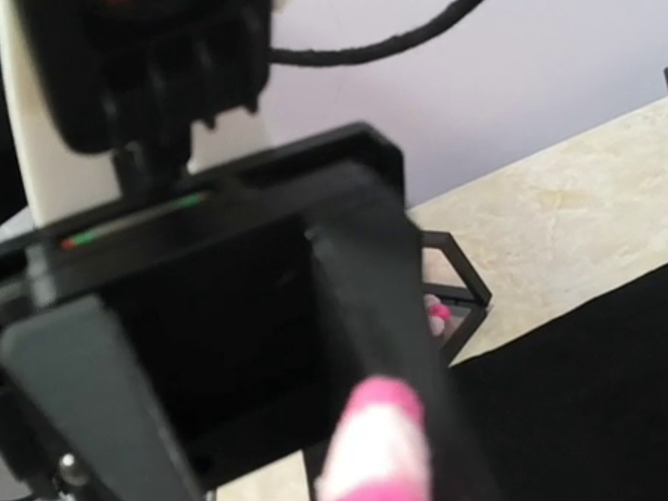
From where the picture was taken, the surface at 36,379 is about 5 inches away.
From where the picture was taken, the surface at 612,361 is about 17 inches away.
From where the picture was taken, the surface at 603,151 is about 25 inches away.
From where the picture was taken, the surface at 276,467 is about 19 inches away.
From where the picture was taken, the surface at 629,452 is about 14 inches away.
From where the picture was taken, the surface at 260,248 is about 6 inches away.
